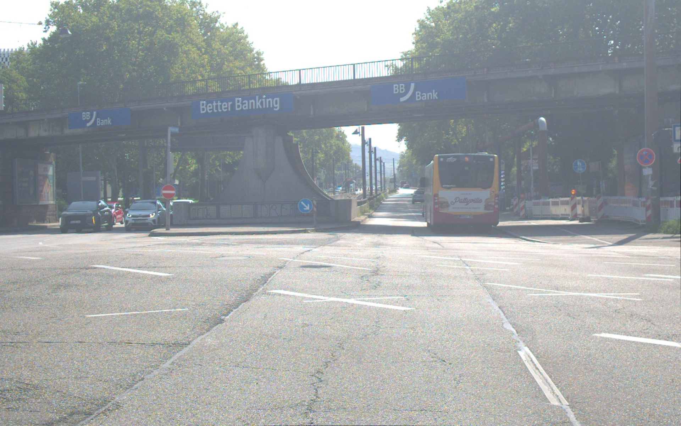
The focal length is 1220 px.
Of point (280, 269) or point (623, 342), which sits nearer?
point (623, 342)

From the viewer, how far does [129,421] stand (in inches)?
318

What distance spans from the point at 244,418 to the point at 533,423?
6.28 ft

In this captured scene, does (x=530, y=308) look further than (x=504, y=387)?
Yes

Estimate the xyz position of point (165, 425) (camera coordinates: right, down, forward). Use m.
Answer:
(-1.12, 1.40, 7.91)

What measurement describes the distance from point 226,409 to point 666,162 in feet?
114

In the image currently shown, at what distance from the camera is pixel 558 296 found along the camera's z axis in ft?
53.4

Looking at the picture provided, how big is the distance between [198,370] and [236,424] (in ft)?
7.13

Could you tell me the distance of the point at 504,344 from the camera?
11715 millimetres

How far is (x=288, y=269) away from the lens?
20.5 metres

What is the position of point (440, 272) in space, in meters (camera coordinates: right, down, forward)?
(1.69, 1.05, 20.09)

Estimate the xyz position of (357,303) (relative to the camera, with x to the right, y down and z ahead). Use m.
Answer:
(0.25, 1.18, 15.34)

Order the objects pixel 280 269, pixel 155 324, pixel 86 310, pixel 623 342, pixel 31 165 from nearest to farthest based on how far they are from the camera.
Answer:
pixel 623 342, pixel 155 324, pixel 86 310, pixel 280 269, pixel 31 165

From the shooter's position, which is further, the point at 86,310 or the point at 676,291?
the point at 676,291

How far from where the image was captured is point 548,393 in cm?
907

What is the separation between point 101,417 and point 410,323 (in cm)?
551

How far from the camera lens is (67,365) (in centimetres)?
1040

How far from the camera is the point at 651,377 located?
9754 mm

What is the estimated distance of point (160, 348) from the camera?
11.3m

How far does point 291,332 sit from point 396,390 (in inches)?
137

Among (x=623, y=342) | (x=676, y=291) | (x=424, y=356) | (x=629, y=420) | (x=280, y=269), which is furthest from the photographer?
(x=280, y=269)

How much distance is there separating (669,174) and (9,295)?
98.1 feet

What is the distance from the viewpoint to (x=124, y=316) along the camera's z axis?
46.1 ft
